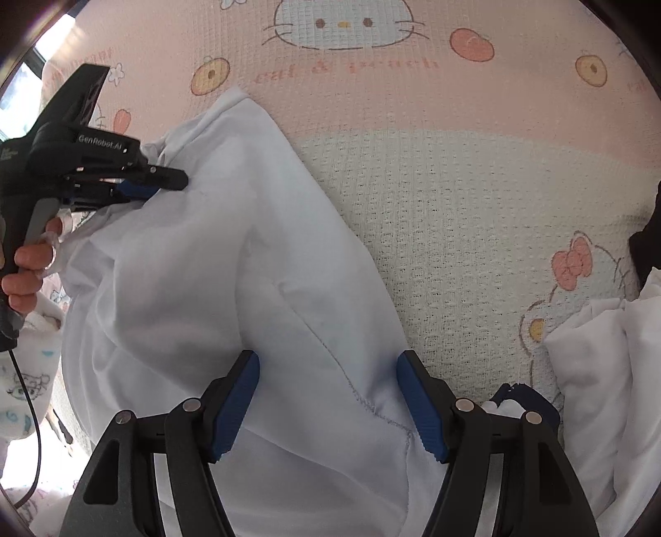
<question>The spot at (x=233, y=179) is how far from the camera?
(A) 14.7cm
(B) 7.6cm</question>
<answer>A</answer>
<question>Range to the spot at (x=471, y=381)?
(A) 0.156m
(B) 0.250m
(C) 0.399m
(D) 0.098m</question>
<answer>D</answer>
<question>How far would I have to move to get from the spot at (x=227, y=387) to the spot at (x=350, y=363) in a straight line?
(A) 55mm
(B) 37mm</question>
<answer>A</answer>
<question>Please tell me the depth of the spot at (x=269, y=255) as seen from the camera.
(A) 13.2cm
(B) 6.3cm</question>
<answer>A</answer>
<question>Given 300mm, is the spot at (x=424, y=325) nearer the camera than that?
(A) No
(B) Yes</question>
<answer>B</answer>
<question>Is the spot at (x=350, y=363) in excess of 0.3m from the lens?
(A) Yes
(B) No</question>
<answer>B</answer>
